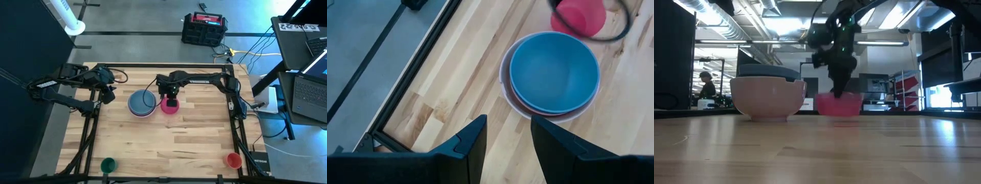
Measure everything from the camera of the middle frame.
fingertip plane to the grey-blue bowl at 555,72 (mm): 247
TCP lateral offset to the grey-blue bowl at 555,72 (mm; count left as positive): -122
